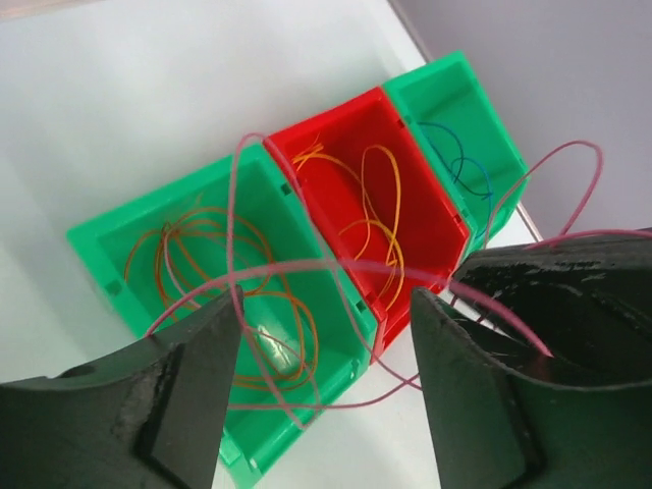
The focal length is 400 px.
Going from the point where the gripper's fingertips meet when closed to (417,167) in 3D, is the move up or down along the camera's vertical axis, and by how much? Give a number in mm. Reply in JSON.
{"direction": "up", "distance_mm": 82}

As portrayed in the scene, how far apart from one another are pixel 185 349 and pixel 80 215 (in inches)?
8.68

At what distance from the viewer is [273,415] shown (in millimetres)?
265

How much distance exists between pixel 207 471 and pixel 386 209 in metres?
0.289

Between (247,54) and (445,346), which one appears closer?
(445,346)

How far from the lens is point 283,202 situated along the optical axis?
0.820 feet

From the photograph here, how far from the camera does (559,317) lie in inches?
4.18

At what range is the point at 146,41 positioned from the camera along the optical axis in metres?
0.309

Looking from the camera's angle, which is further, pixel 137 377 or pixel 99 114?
pixel 99 114

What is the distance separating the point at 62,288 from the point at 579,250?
27.5 cm

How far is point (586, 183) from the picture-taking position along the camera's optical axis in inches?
19.59

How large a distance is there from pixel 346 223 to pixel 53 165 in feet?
0.736

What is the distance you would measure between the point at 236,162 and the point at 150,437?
0.187 metres

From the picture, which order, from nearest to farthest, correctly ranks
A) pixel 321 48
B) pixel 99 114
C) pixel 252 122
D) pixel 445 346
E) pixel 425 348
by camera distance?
1. pixel 445 346
2. pixel 425 348
3. pixel 99 114
4. pixel 252 122
5. pixel 321 48

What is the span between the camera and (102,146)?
27.7 cm

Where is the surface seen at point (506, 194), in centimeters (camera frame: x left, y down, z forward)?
(-17.7, -5.4, 39.7)

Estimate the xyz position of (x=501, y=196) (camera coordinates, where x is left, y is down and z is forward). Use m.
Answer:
(-0.180, -0.054, 0.415)

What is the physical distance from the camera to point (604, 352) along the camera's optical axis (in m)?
0.103

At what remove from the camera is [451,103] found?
40.3 centimetres

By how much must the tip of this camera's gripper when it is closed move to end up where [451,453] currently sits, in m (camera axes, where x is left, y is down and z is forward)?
(-0.033, 0.035, -0.049)

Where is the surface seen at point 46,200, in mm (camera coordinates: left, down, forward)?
(183, -31, 254)

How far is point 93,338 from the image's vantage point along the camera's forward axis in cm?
25.0

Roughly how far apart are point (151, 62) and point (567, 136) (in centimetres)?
46.5

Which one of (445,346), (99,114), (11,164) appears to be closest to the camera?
(445,346)

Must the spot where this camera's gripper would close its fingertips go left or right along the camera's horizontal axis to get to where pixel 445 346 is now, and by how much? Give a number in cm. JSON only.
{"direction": "right", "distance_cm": 3.2}

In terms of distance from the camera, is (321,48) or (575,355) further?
(321,48)

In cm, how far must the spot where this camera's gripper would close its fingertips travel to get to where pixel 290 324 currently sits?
17.0
